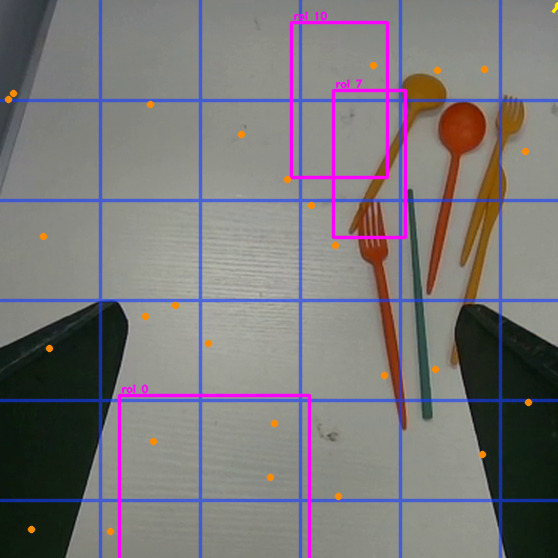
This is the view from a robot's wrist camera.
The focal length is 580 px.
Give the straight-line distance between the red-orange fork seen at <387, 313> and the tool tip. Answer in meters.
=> about 0.305 metres
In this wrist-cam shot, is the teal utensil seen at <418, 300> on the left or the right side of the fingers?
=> right
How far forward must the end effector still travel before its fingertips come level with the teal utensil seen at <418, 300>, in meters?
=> about 0.176 metres
